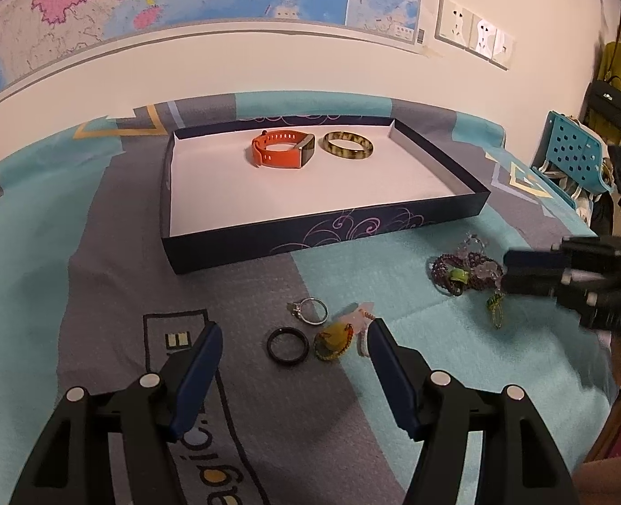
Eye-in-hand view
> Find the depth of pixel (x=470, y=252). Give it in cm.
21.5 centimeters
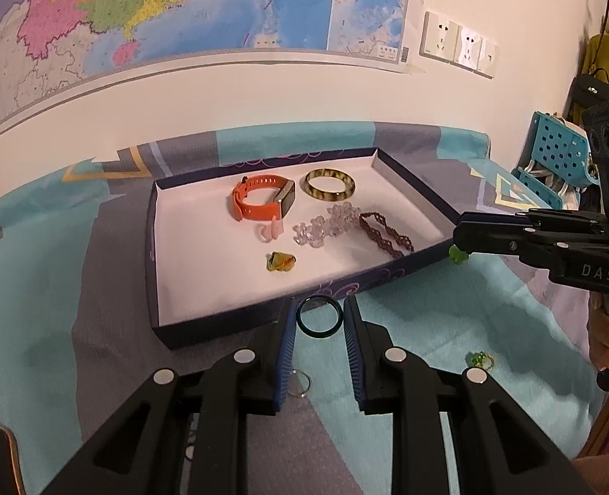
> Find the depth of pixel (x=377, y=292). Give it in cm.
21.6 centimeters
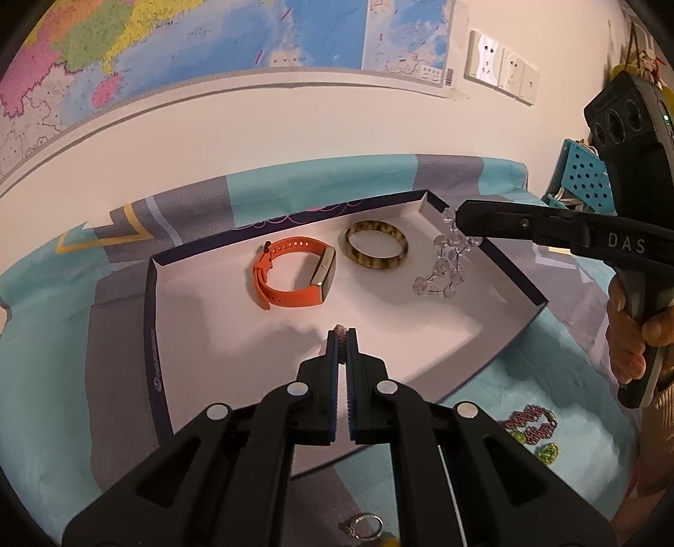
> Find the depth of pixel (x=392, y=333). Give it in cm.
18.3 centimeters
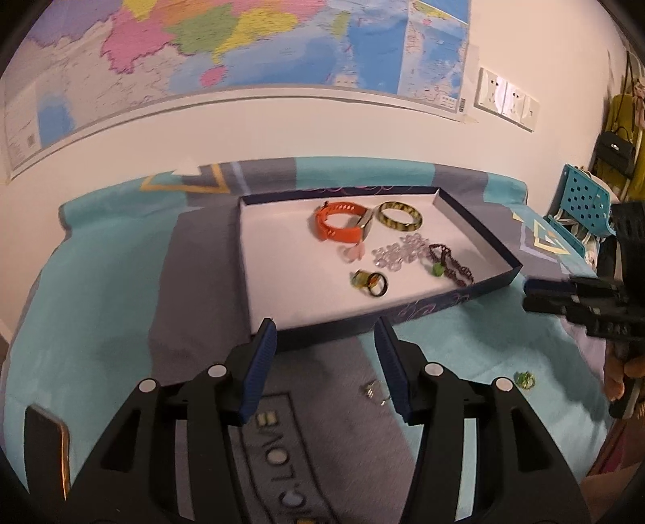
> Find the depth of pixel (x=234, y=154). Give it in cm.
32.3 centimeters
